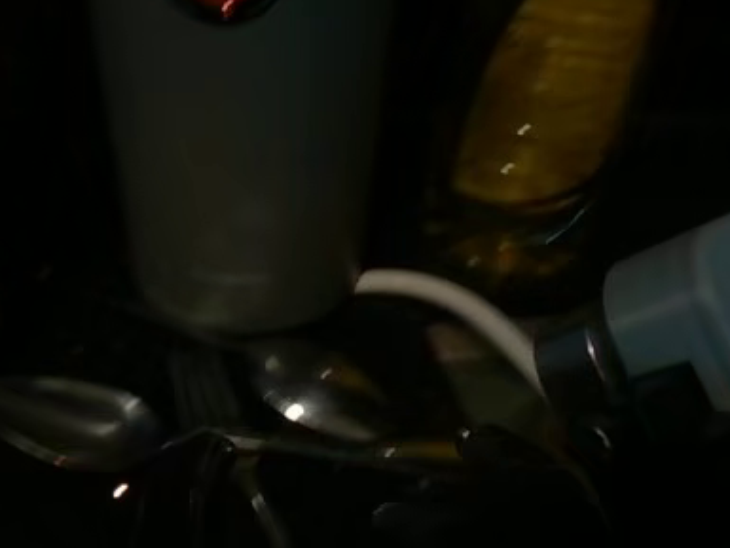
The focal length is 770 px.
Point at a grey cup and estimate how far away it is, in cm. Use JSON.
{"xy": [236, 103], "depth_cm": 27.5}
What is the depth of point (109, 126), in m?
0.313
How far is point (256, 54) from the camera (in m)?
0.263
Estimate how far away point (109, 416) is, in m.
0.287
